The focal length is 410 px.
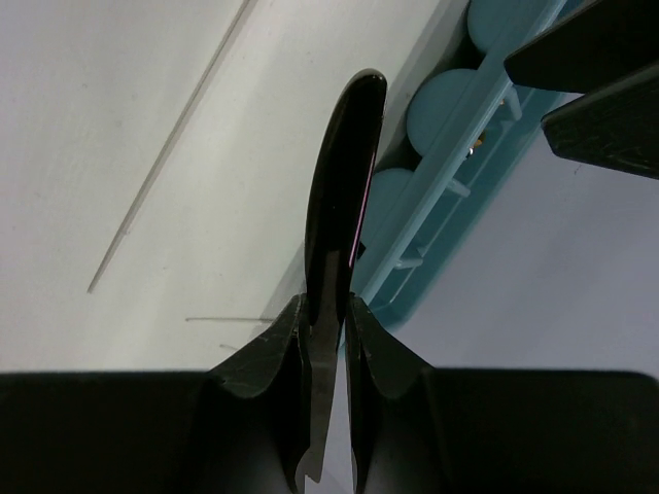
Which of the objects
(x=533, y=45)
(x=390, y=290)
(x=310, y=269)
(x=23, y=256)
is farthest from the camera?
(x=390, y=290)

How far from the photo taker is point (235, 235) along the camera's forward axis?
354mm

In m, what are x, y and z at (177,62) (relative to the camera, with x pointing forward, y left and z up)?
(0.221, 0.082, 0.101)

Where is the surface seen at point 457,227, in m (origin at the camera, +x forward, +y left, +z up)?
(0.663, -0.215, 0.028)

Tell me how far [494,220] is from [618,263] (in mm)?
181

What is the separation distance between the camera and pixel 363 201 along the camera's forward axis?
11.6 cm

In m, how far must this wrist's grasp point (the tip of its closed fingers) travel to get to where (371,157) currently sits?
0.06

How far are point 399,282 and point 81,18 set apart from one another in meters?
0.60

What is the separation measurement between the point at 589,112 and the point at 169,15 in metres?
0.20

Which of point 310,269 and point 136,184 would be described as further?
point 136,184

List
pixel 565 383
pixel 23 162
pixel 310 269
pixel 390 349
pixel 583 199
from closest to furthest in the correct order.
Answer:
1. pixel 565 383
2. pixel 390 349
3. pixel 310 269
4. pixel 23 162
5. pixel 583 199

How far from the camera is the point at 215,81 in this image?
0.25 m

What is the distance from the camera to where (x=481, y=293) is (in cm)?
67.4

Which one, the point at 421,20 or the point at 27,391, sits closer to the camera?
the point at 27,391

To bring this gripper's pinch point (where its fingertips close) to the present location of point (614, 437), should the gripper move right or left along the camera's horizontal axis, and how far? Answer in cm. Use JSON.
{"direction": "right", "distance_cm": 2.2}

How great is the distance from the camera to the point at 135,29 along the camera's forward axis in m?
0.20

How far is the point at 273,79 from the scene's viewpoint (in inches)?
11.08

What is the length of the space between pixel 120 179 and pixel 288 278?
27.0 centimetres

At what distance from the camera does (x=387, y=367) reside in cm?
7.8

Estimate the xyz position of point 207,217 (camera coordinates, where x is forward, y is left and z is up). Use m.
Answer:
(0.315, 0.092, 0.021)

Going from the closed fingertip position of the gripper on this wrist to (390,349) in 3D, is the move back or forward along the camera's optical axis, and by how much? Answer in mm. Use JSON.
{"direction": "back", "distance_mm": 59}

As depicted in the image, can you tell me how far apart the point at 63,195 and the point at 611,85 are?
0.24m

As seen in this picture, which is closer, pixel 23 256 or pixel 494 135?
pixel 23 256

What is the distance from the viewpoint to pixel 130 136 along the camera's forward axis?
22.7 cm

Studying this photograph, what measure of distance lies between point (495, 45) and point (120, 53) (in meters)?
0.33

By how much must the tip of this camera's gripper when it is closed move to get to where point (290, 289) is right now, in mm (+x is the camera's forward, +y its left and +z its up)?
(359, 44, -35)

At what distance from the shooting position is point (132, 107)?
8.56 inches
